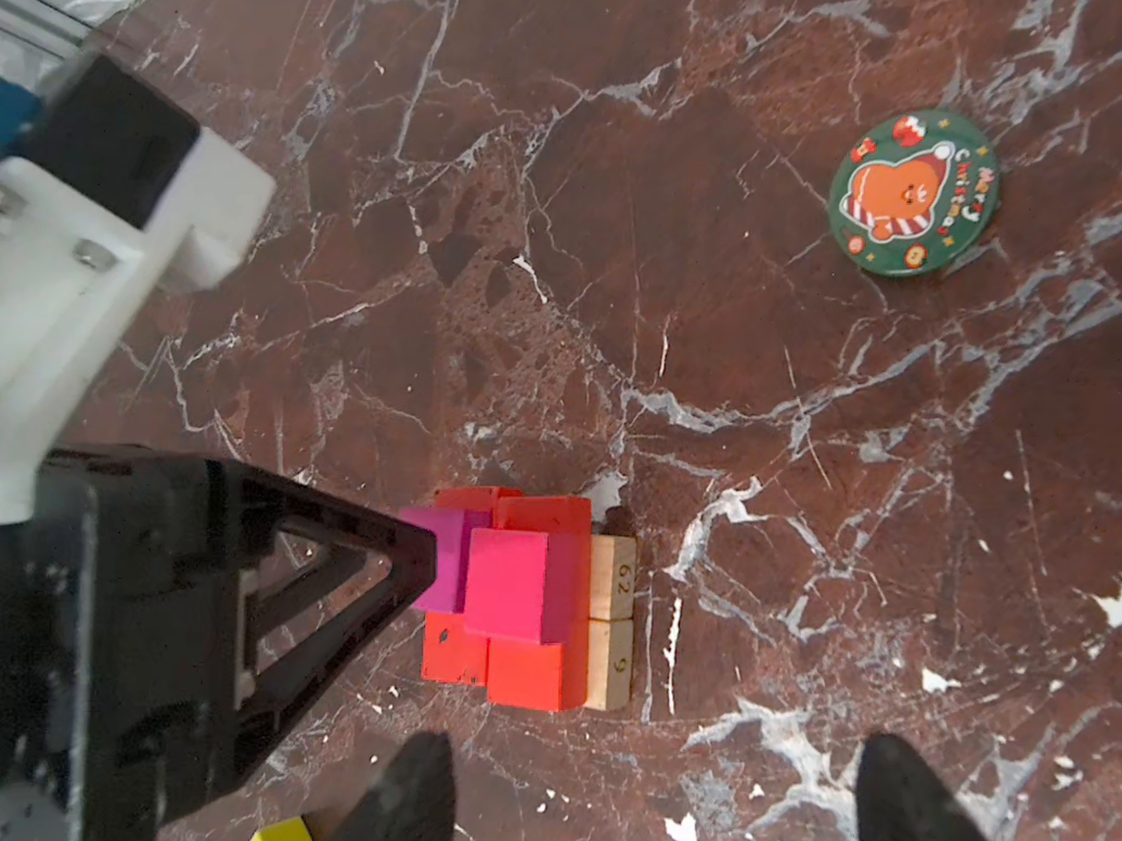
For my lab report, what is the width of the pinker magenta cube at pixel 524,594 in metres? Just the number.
0.037
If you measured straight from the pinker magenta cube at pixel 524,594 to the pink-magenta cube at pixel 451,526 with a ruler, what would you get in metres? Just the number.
0.037
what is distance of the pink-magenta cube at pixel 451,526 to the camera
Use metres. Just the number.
0.238
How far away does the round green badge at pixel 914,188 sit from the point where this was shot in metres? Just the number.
0.218
